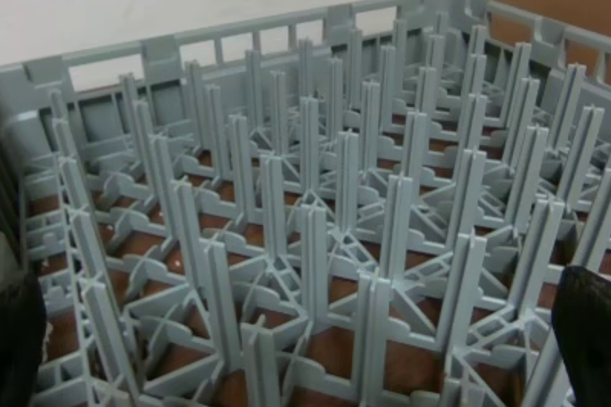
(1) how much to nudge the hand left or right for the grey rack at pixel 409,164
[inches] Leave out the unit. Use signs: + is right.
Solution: 3.0
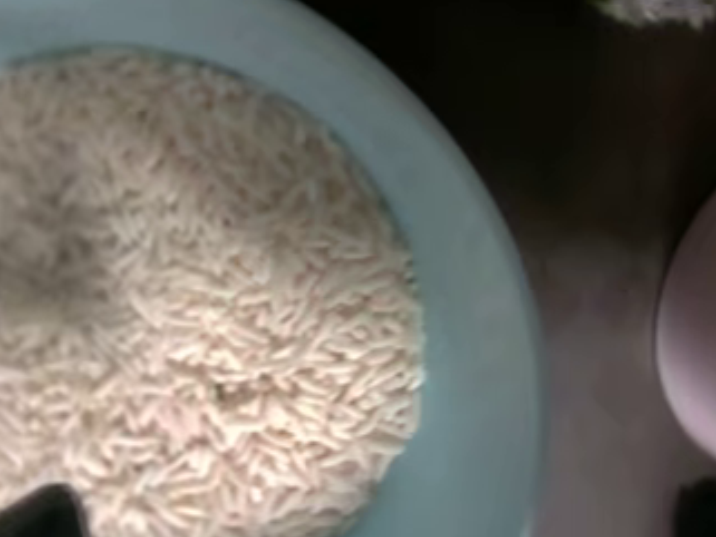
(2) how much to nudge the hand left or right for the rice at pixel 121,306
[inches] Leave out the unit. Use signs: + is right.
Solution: -1.6
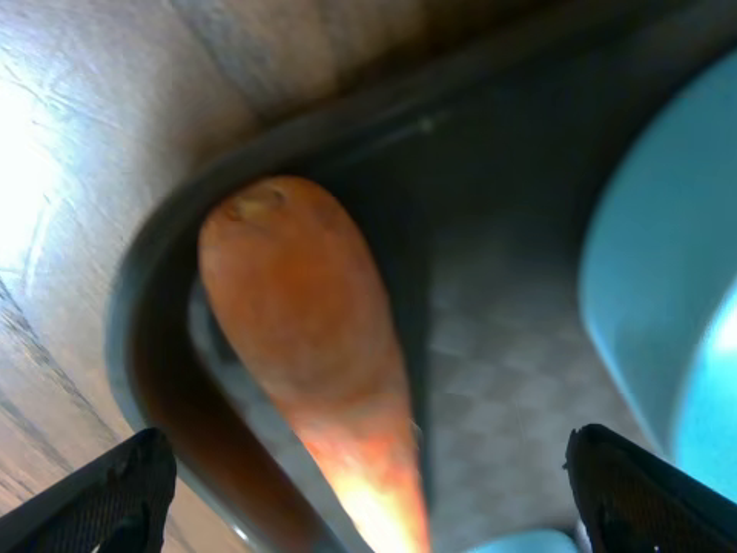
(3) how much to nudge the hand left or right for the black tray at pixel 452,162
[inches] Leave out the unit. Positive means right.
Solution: 0.7
